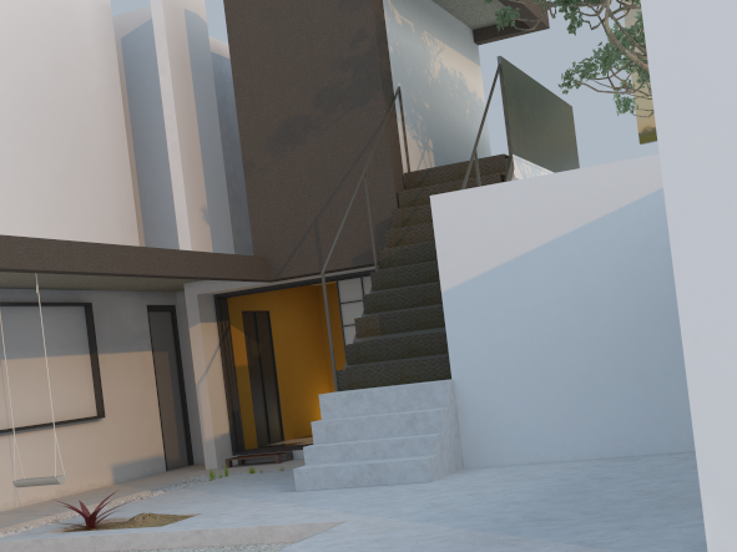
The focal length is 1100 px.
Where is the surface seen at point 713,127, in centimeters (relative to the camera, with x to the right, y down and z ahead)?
(133, -57, 428)

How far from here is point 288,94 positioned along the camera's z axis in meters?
12.0

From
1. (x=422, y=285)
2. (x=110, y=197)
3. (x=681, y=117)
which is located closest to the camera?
(x=681, y=117)

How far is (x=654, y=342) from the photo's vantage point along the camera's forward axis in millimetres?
8295

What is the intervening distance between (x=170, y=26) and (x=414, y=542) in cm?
909

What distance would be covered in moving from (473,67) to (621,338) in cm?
707

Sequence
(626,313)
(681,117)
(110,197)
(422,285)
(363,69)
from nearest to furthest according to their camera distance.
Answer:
1. (681,117)
2. (626,313)
3. (422,285)
4. (363,69)
5. (110,197)

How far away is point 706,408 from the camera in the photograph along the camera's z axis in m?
4.26

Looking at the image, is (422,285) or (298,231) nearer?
(422,285)

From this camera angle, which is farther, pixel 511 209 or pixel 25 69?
pixel 25 69

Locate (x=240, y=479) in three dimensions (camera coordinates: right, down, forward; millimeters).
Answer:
(-1216, 1925, 10330)

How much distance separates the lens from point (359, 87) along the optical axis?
11.7m

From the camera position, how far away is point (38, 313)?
11475 mm

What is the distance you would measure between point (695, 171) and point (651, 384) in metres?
4.26

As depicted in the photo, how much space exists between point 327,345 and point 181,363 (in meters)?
2.53

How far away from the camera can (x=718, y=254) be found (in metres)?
4.26

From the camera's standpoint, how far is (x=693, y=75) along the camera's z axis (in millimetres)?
4320

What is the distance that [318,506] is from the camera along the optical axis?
7528 mm

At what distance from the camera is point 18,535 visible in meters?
7.96

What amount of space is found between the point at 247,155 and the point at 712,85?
27.5 ft

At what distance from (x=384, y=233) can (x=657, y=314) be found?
388cm

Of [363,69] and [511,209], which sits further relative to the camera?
[363,69]

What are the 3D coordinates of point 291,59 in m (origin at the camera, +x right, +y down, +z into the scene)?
(-0.83, -2.32, 12.02)
